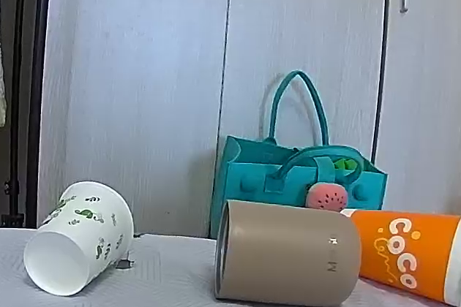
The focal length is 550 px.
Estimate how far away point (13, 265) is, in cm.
43.6
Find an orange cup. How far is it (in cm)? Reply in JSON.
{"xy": [430, 256], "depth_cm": 41.7}
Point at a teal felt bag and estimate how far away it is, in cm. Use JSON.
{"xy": [255, 170], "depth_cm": 87.6}
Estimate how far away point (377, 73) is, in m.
1.066
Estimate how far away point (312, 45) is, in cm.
103.4
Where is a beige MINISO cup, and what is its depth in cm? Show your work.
Location: (276, 253)
Edge pixels: (283, 304), (292, 207)
Size in pixels = √((292 − 283)² + (304 − 207)²) = 97 px
True size ≈ 7.3 cm
Depth = focal length × true size / size in pixels = 550 × 7.3 / 97 = 41.4 cm
